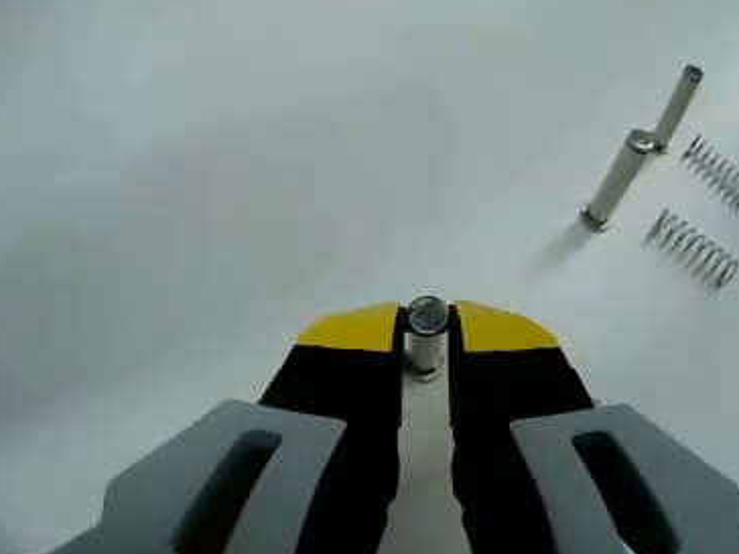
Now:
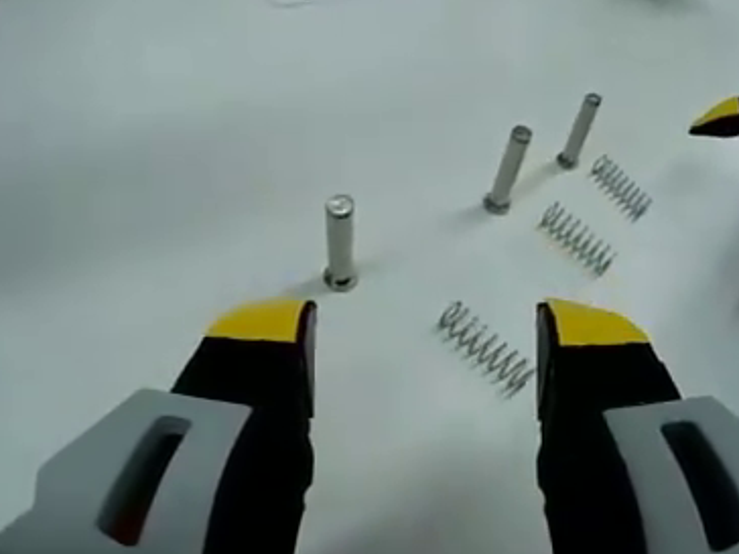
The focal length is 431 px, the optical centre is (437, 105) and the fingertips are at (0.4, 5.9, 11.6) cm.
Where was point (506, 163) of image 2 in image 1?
[615, 173]
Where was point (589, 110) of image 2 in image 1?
[688, 87]
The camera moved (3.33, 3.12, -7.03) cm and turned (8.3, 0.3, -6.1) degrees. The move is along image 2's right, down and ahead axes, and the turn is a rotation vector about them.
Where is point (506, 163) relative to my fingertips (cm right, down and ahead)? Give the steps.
Match in image 1: (615, 173)
Lens distortion: too large to triangulate
Estimated depth ≈ 23.8 cm
Right of the camera = (x - centre x) * depth / focal length = (506 - 437) * 23.8 / 431 = 3.8 cm
Down from the camera = (y - centre y) * depth / focal length = (163 - 105) * 23.8 / 431 = 3.2 cm
From the fingertips = (right, down, depth) - fingertips = (3.8, 3.2, 23.8) - (0.4, 5.9, 11.6) = (3.4, -2.7, 12.2) cm
Between the fingers? no
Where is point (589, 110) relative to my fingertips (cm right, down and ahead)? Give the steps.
Match in image 1: (688, 87)
Lens distortion: too large to triangulate
Estimated depth ≈ 27.4 cm
Right of the camera ≈ 10.2 cm
Down from the camera ≈ 0.3 cm
From the fingertips = (right, down, depth) - fingertips = (10.2, 0.3, 27.4) - (0.4, 5.9, 11.6) = (9.8, -5.6, 15.8) cm
Between the fingers? no
